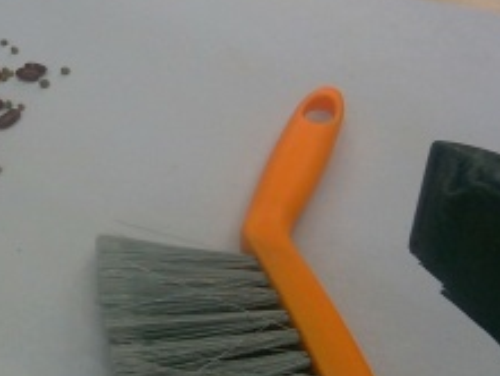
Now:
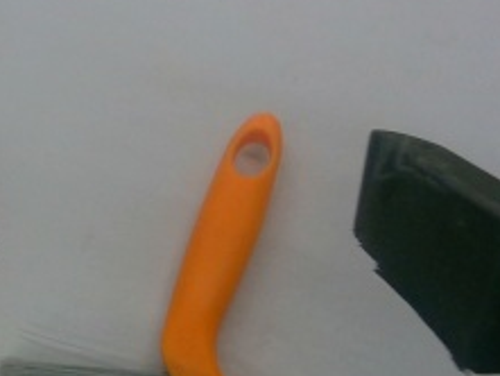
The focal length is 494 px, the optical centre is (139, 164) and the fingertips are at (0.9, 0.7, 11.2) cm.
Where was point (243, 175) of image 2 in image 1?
[313, 123]
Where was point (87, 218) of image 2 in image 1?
[171, 152]
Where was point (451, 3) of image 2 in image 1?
[486, 36]
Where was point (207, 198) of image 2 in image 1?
[281, 137]
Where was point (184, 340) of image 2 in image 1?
[264, 225]
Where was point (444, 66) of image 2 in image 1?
[481, 77]
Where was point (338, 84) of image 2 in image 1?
[388, 81]
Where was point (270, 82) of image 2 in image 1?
[330, 74]
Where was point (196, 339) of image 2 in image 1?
[276, 226]
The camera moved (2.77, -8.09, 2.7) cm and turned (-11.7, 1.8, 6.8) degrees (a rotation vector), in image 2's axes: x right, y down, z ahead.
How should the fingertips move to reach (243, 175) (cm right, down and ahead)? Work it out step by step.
Match in image 1: (313, 123)
Lens distortion: small
With the camera's turn undone = (313, 123) rotated by (11.7, -1.8, -6.8) degrees = (290, -1)
Shift in y = -1 - 175 = -176 px
Pixels from centre = -1 - 164 = -165 px
Depth = (focal length * move down - pixels from centre * move ahead) / shift = (494 * (-8.09) - (-165) * 2.7) / (-176) = (-3996.46 - (-445.5)) / (-176) = -3550.96 / (-176) = 20.2 cm
Right of the camera = (x - centre x) * depth / focal length = (243 - 139) * 20.2 / 494 = 4.3 cm
Down from the camera = (y - centre y) * depth / focal length = (175 - 164) * 20.2 / 494 = 0.4 cm
Offset = (right, down, depth) - fingertips = (4.3, 0.4, 20.2) - (0.9, 0.7, 11.2) = (3.4, -0.3, 9.0) cm
Between the fingers? no
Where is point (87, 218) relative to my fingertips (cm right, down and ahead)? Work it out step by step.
Match in image 1: (171, 152)
Lens distortion: small
With the camera's turn undone = (171, 152) rotated by (11.7, -1.8, -6.8) degrees = (148, 47)
Shift in y = 47 - 218 = -171 px
Pixels from centre = 47 - 164 = -117 px
Depth = (focal length * move down - pixels from centre * move ahead) / shift = (494 * (-8.09) - (-117) * 2.7) / (-171) = (-3996.46 - (-315.9)) / (-171) = -3680.56 / (-171) = 21.5 cm
Right of the camera = (x - centre x) * depth / focal length = (87 - 139) * 21.5 / 494 = -2.3 cm
Down from the camera = (y - centre y) * depth / focal length = (218 - 164) * 21.5 / 494 = 2.4 cm
Offset = (right, down, depth) - fingertips = (-2.3, 2.4, 21.5) - (0.9, 0.7, 11.2) = (-3.2, 1.7, 10.3) cm
Between the fingers? no
